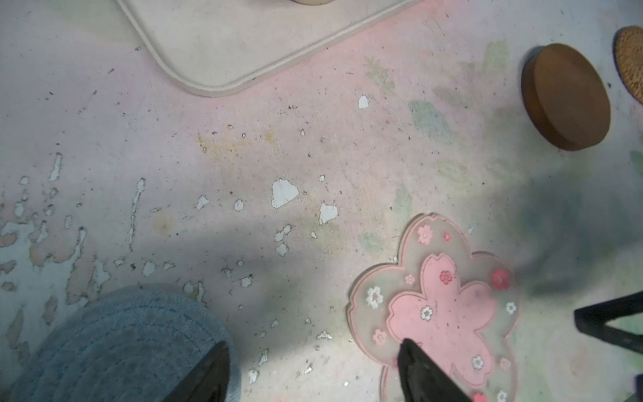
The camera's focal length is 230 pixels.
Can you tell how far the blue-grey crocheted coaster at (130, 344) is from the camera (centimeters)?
Around 12.6 cm
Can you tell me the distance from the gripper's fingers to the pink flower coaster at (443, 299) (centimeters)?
Around 13.5 cm
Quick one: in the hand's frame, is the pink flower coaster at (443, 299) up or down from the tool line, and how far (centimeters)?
Down 4.7 cm
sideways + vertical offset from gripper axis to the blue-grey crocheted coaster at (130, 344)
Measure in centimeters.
Left 10.1 cm, down 2.8 cm
